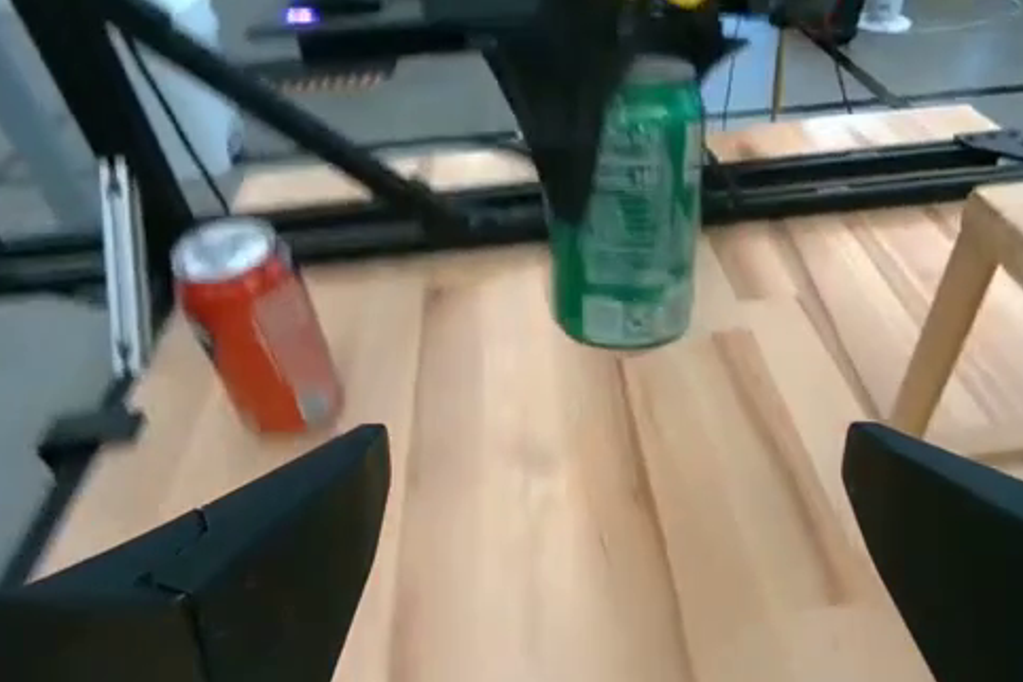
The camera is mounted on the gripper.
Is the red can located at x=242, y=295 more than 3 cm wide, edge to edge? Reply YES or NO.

YES.

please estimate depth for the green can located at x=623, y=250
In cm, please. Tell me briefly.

Close to 29.0 cm.

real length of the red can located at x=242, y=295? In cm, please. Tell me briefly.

About 13.5 cm.

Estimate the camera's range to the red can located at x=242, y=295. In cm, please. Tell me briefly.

35.9 cm or so.

